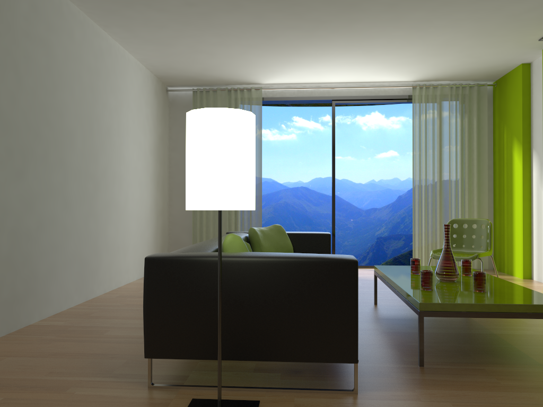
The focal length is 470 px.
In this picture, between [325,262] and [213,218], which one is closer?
[325,262]

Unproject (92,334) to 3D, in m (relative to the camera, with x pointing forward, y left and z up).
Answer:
(3.18, 1.21, -0.89)

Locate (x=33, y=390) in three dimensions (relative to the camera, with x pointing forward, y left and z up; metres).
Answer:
(2.20, 1.11, -0.88)

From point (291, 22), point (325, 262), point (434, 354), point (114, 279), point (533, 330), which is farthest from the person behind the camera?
point (114, 279)

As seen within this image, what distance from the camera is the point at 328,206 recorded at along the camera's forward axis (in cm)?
1295

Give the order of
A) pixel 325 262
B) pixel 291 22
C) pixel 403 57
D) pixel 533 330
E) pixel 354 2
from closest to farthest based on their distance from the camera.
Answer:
pixel 325 262 → pixel 533 330 → pixel 354 2 → pixel 291 22 → pixel 403 57

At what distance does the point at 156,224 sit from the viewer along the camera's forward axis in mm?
6380

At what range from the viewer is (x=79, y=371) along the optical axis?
2.46 m

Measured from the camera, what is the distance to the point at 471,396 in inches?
84.1

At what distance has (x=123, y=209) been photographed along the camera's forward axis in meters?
5.23

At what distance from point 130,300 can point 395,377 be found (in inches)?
110

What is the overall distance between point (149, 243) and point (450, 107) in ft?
14.7

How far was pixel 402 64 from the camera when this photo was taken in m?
5.79

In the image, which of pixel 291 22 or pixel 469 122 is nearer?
pixel 291 22

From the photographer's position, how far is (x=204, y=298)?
2191mm

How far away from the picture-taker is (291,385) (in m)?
2.28

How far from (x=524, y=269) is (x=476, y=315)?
3761mm

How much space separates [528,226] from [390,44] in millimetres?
2785

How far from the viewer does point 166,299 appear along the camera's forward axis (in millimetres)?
2204

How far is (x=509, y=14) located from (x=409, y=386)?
12.0ft

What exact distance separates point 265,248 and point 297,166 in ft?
29.4

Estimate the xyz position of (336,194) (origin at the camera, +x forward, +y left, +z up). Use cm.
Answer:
(1294, -179, 24)

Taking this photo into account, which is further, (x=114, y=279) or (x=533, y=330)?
(x=114, y=279)
